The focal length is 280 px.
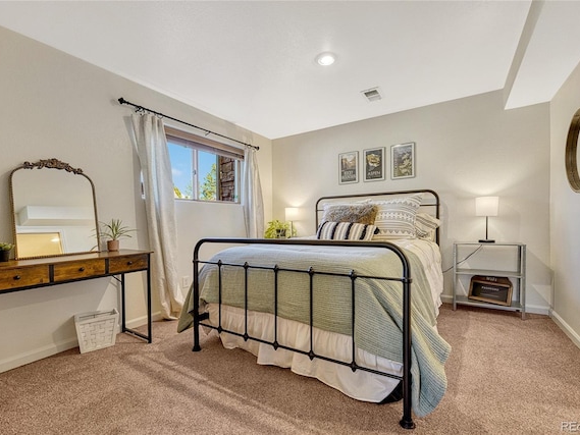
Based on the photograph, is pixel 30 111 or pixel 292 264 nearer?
pixel 292 264

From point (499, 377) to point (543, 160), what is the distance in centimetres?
224

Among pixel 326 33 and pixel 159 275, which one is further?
pixel 159 275

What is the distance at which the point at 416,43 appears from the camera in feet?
6.83

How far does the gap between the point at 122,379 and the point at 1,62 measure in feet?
7.40

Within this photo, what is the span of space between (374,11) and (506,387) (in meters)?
2.39

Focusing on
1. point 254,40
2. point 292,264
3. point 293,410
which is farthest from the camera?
point 254,40

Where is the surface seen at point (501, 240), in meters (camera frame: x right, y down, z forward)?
(2.22, 0.25, 2.85)

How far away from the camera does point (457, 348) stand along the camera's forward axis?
2.01 m

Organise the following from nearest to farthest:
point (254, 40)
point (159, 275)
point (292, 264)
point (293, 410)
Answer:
point (293, 410) → point (292, 264) → point (254, 40) → point (159, 275)

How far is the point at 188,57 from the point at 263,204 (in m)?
2.22

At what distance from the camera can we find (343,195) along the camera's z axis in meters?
3.86

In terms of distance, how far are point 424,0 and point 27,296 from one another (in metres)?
3.28

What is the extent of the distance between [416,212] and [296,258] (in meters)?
1.89

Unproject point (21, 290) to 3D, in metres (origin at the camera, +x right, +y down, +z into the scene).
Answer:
(-1.69, 0.46, 1.84)

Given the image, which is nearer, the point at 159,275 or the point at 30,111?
the point at 30,111

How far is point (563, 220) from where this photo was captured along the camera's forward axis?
2.33 meters

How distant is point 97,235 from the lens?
2410 millimetres

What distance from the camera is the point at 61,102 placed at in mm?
2252

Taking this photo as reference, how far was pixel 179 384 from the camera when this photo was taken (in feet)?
5.48

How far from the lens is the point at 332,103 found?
3184mm

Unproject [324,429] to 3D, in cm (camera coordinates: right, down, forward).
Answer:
(16, 96, 127)

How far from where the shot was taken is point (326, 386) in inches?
62.5
